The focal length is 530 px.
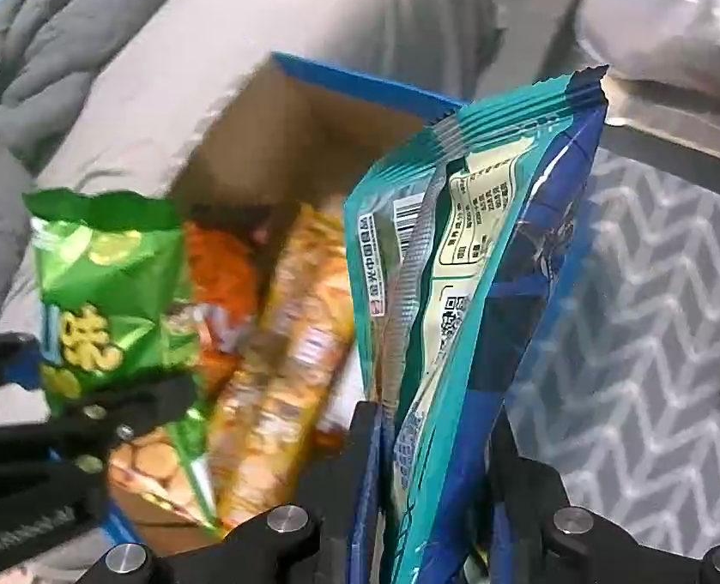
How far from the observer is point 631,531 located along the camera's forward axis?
0.23 m

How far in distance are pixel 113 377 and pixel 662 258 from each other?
28.8 centimetres

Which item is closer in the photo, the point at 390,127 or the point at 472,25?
the point at 390,127

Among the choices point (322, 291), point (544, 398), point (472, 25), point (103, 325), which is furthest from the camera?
point (472, 25)

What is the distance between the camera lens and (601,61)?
0.52 metres

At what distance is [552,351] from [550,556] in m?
0.23

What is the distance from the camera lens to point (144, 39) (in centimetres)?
108.3

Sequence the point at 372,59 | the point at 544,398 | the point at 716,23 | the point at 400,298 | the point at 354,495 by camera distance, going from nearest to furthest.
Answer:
1. the point at 354,495
2. the point at 400,298
3. the point at 544,398
4. the point at 716,23
5. the point at 372,59

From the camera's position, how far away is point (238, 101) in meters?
0.31

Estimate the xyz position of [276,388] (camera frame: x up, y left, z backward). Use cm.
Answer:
(-5.8, 5.1, -31.6)

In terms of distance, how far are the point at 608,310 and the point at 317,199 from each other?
21.8 cm

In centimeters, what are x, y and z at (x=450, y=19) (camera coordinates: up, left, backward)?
(58.9, -18.1, -101.9)

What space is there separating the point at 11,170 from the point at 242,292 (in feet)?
3.44

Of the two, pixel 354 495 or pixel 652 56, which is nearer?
pixel 354 495

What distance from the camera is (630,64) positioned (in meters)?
0.47

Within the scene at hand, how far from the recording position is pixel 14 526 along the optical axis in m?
0.09

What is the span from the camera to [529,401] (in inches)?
11.10

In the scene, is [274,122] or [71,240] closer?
[71,240]

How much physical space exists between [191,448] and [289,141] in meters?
0.23

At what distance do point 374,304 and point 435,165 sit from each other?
36 millimetres

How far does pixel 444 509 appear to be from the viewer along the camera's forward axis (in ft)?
0.27

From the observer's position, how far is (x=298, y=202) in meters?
0.39

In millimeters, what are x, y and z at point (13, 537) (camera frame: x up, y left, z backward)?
(-55, 82, -92)
